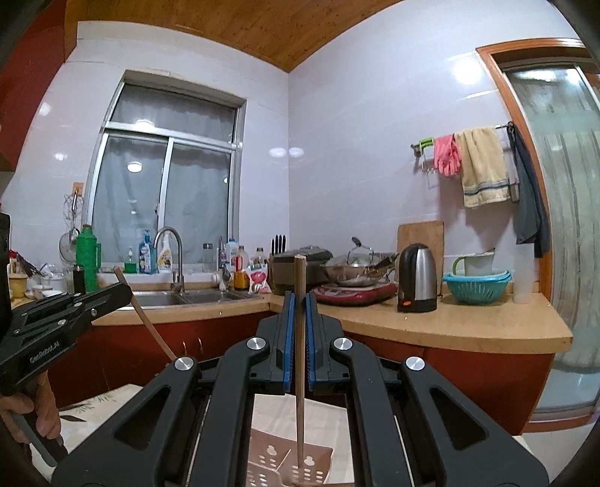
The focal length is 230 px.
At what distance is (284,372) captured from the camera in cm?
6.8

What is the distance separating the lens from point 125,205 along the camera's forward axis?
125.3 centimetres

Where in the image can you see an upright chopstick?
(299,360)

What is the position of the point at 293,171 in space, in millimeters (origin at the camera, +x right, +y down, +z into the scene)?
(-57, -587, 1862)

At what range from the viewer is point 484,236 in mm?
795

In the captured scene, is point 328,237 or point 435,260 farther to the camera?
point 328,237

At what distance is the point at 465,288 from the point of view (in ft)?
2.13

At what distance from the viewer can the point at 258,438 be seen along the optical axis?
238 mm

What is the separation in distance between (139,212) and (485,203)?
1.96m

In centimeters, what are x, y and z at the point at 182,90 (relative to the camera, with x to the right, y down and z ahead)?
(-96.8, -123.6, 141.2)

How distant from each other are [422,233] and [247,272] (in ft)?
3.21

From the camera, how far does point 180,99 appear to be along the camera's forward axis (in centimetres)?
149.8

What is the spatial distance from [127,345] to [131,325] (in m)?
0.09

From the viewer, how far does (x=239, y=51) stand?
1.62 metres

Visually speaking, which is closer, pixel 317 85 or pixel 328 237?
pixel 328 237

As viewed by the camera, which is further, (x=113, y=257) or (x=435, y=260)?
(x=113, y=257)

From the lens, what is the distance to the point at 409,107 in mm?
1065

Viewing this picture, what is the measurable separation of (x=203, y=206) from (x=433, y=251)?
5.026 feet
